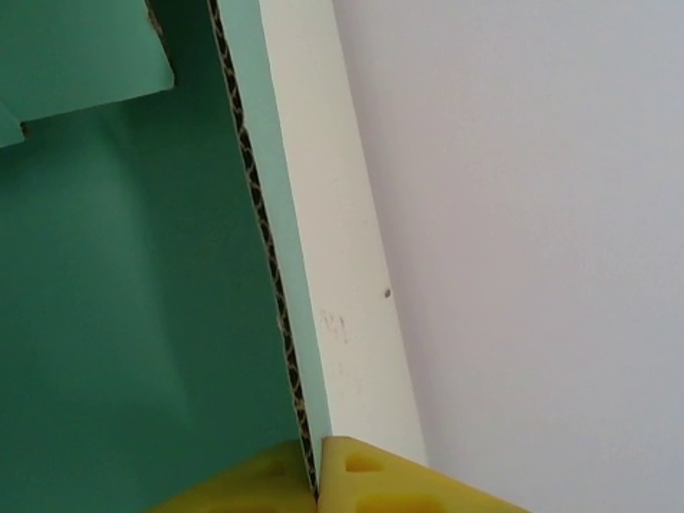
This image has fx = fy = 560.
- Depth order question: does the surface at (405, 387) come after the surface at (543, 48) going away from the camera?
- Yes.
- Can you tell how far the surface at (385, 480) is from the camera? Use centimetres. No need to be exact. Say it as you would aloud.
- Eight centimetres.
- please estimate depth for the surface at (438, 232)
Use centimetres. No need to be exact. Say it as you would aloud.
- Forty-nine centimetres.
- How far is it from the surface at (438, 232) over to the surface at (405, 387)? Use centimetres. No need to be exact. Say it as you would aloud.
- Fifteen centimetres.
